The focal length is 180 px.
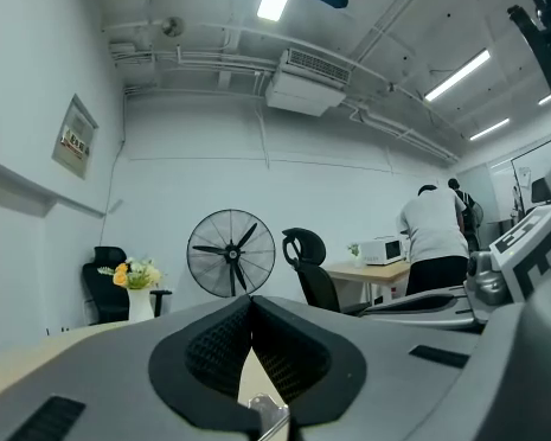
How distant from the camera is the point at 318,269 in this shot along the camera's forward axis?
64.9 cm

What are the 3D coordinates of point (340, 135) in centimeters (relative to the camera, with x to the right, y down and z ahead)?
(119.3, -148.2, 293.2)

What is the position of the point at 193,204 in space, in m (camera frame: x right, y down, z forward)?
(-0.900, -0.172, 1.824)

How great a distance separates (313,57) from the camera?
1.620 m

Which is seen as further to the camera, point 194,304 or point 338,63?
point 338,63

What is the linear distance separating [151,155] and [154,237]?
0.970m

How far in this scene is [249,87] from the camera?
223.1 centimetres

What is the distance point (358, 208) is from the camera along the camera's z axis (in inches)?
109.40

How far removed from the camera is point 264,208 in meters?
2.157

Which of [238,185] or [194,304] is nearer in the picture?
[194,304]

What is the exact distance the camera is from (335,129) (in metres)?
2.912

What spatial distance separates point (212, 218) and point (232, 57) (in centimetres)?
192.2

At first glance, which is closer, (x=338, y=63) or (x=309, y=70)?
(x=309, y=70)

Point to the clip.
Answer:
[269,420]

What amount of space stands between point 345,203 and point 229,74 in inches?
97.76

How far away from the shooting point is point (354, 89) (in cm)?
248.4

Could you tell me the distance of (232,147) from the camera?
83.21 inches

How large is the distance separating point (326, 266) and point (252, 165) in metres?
1.616
